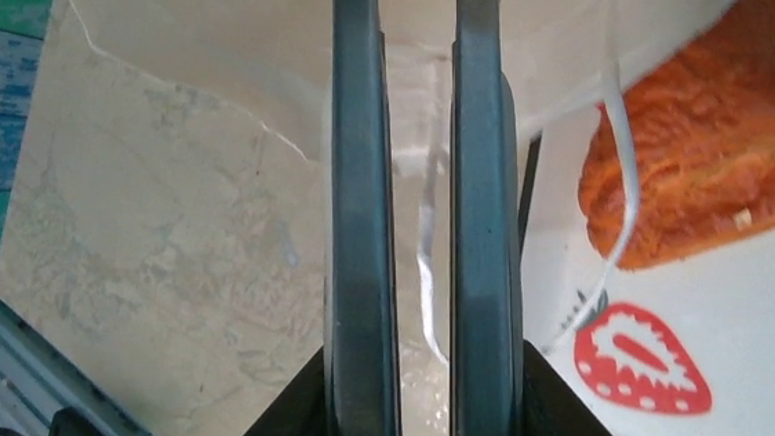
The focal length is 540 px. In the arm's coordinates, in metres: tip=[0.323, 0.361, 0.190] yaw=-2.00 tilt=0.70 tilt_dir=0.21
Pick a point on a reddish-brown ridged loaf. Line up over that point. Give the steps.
Reddish-brown ridged loaf: pixel (743, 122)
Spot straight below the gripper: (426, 368)
Error right in the picture ~ 0.059 m
Error up in the picture ~ 0.059 m
Picture right, in the arm's axes = (cos(yaw), sin(yaw)) = (cos(-2.00), sin(-2.00)) = (-0.416, -0.909)
Picture up, in the arm's axes = (-sin(yaw), cos(yaw)) = (0.909, -0.416)
Move = error right * picture right + error up * picture up = 0.059 * (-0.416, -0.909) + 0.059 * (0.909, -0.416) = (0.029, -0.078) m
Goal = tip + move = (0.323, 0.361) + (0.029, -0.078) = (0.352, 0.283) m
Length of the move = sqrt(0.029**2 + (-0.078)**2) = 0.083 m
Lined up before moving (within 0.02 m)? 0.083 >= 0.02, so no
